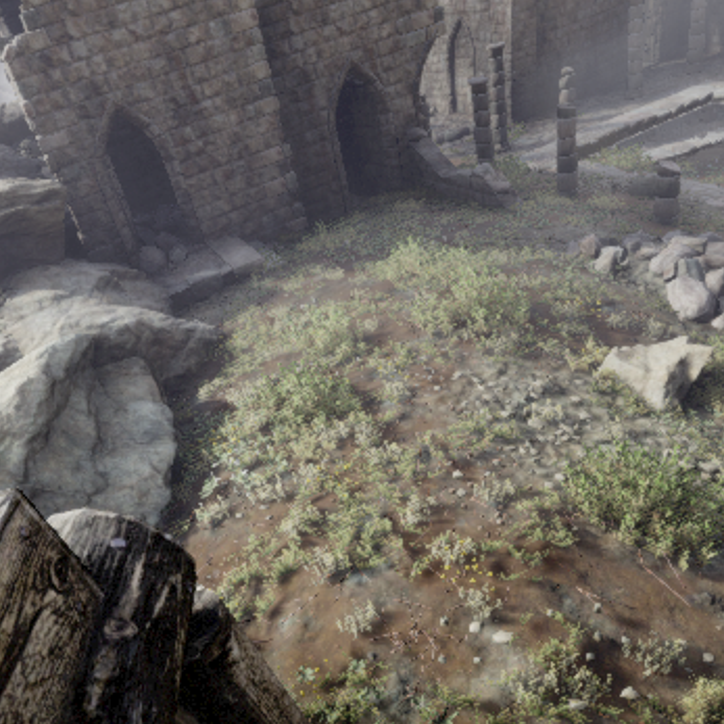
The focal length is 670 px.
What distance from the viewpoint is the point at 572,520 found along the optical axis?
292 inches

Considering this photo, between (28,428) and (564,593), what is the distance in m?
6.74

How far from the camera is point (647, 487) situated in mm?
7628

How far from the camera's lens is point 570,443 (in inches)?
354

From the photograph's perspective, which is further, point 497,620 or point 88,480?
point 88,480

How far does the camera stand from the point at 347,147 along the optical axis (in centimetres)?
2382

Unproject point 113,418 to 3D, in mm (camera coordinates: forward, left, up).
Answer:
(10118, 3941, -901)

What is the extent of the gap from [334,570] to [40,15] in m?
14.1

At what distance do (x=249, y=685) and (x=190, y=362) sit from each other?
1073 cm

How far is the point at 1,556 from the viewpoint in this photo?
1.42 m

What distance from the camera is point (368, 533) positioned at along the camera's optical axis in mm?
7463

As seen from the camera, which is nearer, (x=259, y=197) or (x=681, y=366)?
(x=681, y=366)

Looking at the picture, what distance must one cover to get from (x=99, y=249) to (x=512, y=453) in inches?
499

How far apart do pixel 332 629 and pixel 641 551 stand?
324 centimetres

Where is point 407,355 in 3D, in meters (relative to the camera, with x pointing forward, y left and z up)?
(11.19, -0.70, 0.08)

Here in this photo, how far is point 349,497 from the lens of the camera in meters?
7.99

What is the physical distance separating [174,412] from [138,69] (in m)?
9.19

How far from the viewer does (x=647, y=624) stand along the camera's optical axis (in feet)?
20.6

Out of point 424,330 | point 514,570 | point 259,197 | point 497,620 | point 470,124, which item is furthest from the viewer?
point 470,124

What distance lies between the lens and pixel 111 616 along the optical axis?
1.71 m

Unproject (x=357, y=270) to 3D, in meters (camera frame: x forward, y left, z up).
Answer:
(15.59, 0.17, 2.09)

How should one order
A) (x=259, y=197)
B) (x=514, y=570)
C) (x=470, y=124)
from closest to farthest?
1. (x=514, y=570)
2. (x=259, y=197)
3. (x=470, y=124)

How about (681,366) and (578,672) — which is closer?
(578,672)
